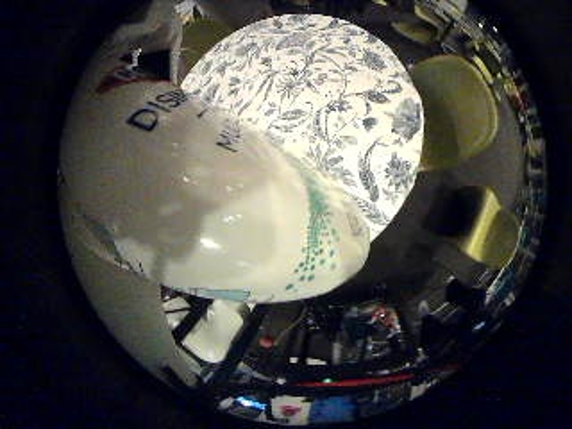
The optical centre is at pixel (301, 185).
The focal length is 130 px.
Please tell me the depth of the spot at <258, 84> as seen from the camera.
1: 31.4 centimeters 2: 46.3 centimeters
1

Checking: how far is the spot at <267, 77> from the spot at <290, 68>?
1: 6.9 centimeters 2: 13.1 centimeters
1

Which is farther out, the spot at <211, 88> or the spot at <328, 81>?
1: the spot at <211, 88> 2: the spot at <328, 81>
1

Say the depth of the spot at <311, 111>.
1: 5.4 centimeters 2: 28.8 centimeters 3: 16.5 centimeters 4: 9.5 centimeters
2

